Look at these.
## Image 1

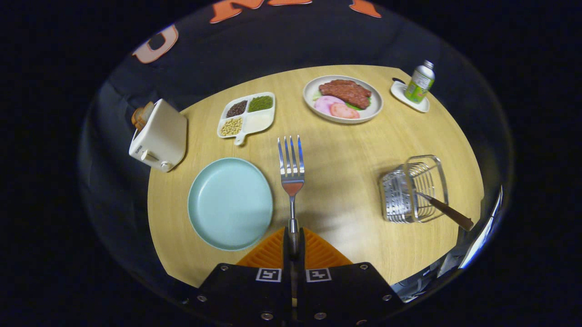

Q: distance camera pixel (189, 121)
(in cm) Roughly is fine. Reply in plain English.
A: Its depth is about 44cm.
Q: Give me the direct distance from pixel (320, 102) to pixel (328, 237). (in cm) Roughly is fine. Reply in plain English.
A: That's roughly 33cm.
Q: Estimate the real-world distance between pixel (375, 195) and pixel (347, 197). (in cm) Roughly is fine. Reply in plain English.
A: 5cm or so.
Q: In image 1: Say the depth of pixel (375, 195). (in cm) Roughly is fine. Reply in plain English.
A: 24cm.
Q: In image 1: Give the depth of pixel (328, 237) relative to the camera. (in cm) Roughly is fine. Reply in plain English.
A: Close to 23cm.
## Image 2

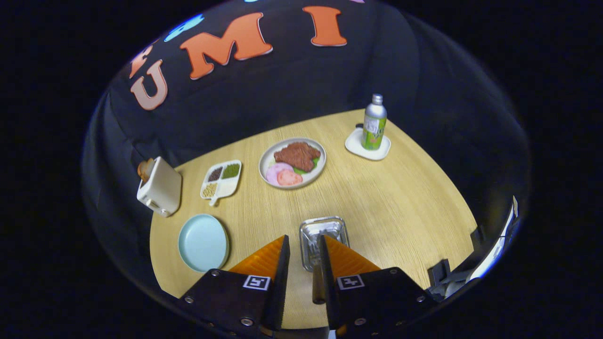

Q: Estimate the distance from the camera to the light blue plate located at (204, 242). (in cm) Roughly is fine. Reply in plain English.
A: It's roughly 33cm from the lens.
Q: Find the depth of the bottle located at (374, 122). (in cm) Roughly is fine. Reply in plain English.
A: Depth: 33cm.
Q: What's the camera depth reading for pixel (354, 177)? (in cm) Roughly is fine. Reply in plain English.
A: Roughly 39cm.
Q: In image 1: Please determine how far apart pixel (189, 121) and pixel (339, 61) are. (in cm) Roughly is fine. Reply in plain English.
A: 66cm
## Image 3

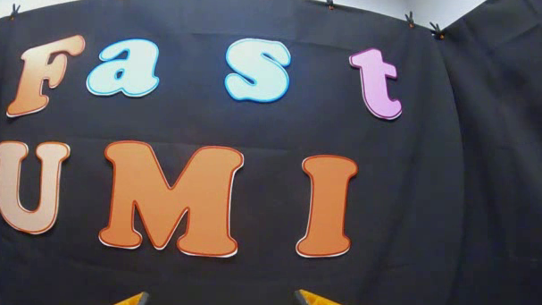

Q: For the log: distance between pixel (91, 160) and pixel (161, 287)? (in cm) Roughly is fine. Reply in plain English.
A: Just about 44cm.
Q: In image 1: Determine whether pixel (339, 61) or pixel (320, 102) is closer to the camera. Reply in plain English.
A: Closer: pixel (320, 102)
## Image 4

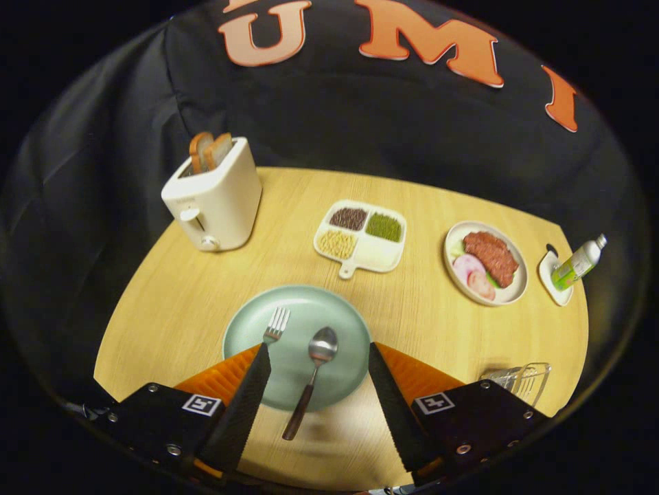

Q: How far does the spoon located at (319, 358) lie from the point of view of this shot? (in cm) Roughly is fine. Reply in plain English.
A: It's 28cm away.
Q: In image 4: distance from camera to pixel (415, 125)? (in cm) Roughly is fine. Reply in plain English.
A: Looks like 48cm.
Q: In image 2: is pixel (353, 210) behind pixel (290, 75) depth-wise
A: No.
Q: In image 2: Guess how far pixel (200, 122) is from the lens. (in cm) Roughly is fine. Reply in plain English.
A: 58cm, roughly.
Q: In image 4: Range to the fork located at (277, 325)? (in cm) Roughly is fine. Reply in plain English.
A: 31cm, roughly.
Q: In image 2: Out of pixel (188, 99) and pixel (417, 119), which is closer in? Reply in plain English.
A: That's pixel (188, 99).
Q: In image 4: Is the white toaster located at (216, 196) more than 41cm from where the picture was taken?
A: No.
